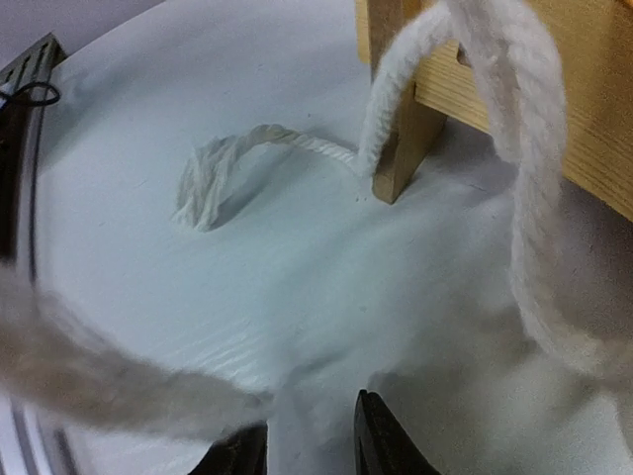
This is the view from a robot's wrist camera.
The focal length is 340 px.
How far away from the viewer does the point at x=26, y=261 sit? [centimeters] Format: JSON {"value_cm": 14.8}
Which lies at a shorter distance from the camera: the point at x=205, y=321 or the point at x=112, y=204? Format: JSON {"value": "point at x=205, y=321"}
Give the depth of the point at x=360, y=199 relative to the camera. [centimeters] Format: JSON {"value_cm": 14.0}
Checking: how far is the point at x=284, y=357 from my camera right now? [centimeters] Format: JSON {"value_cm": 11.6}
